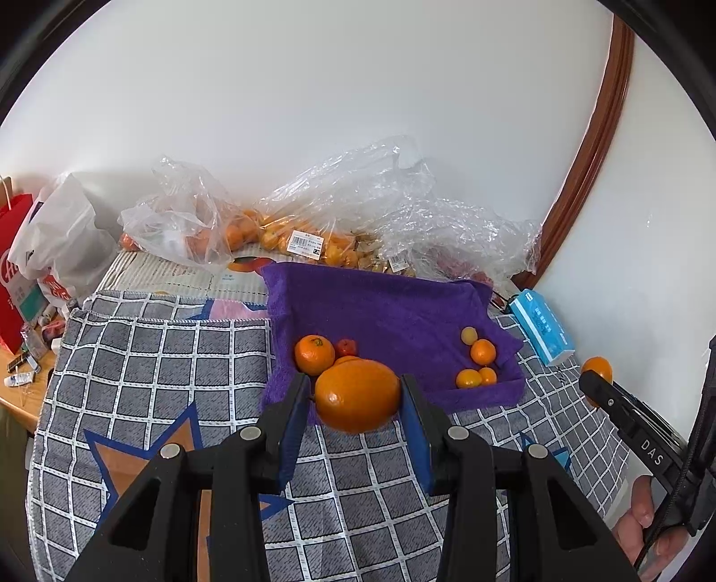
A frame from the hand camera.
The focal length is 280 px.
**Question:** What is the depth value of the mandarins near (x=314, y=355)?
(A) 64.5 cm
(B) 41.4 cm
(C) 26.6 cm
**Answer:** C

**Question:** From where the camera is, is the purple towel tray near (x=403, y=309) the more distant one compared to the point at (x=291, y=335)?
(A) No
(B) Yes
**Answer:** B

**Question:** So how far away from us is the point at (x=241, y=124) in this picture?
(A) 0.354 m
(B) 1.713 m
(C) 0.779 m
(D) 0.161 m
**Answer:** A

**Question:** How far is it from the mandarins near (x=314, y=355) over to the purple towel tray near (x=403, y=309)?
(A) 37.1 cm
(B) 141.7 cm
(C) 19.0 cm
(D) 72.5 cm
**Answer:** C

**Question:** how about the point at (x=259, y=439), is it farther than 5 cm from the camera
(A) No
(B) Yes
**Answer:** B

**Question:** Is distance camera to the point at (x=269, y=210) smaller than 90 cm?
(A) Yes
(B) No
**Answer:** A

